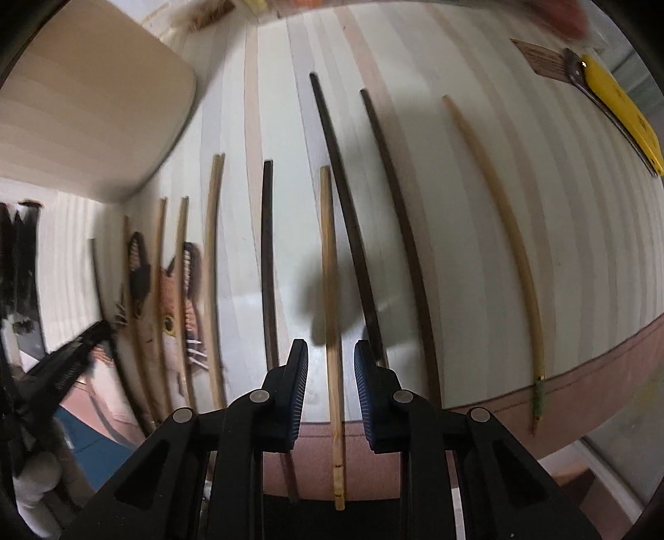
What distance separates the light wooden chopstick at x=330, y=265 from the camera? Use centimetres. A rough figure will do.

About 14 cm

